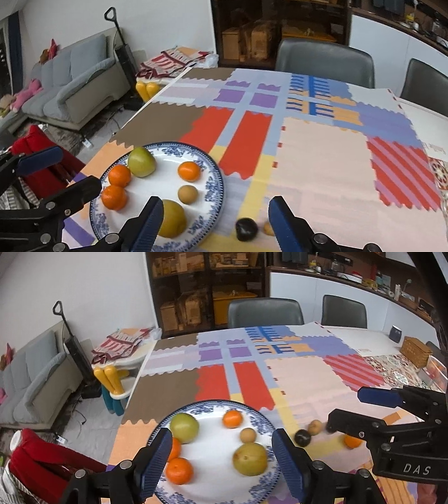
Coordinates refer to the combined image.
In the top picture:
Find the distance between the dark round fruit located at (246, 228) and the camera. 0.214 meters
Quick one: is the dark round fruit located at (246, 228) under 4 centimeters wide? Yes
